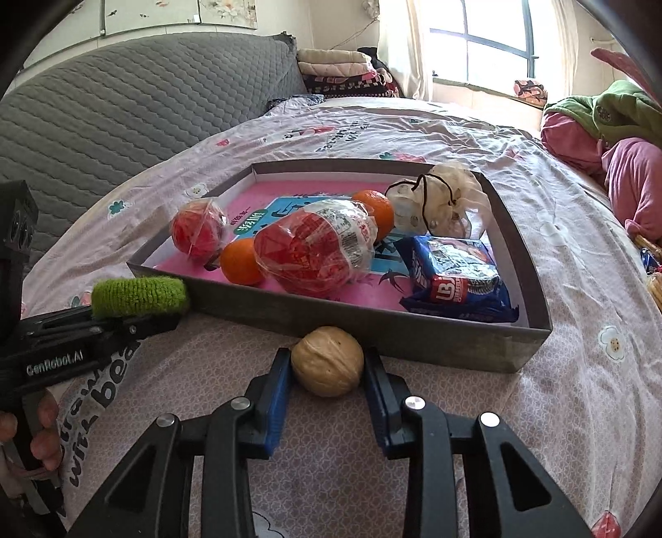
After a horizontal flip of the image, would the blue biscuit pack sit on the right side of the walnut? -> No
Assuming grippers parked at each side edge of the image and the closer one picks things up, will the right gripper pick up the blue biscuit pack? -> Yes
